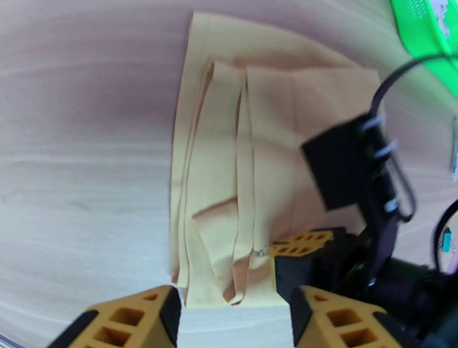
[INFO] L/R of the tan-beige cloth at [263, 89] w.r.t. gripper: right
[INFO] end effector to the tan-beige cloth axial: 16.4 centimeters
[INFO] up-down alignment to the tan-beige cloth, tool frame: 6.1 centimeters up
